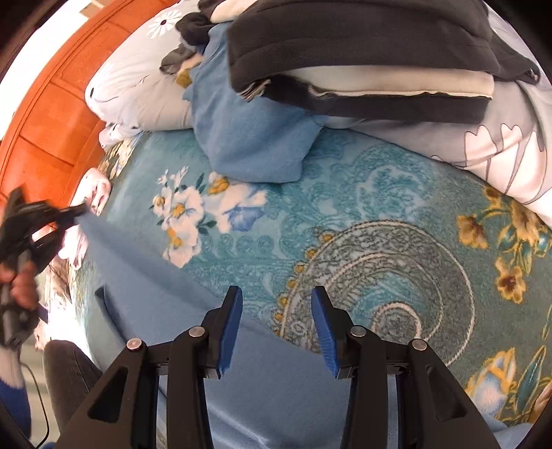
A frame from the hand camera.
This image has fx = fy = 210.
Pixel column 426, row 101 is at a depth of 9.3 cm.
From the camera's viewpoint, the closer of pixel column 338, row 345 and pixel column 442, row 219 is pixel column 338, row 345.
Of pixel column 376, row 136 and pixel column 407, row 233, the one nearer the lens is pixel column 407, row 233.
From the viewpoint, pixel column 181, row 84 is farther than pixel column 399, row 169 by approximately 9.9 cm.
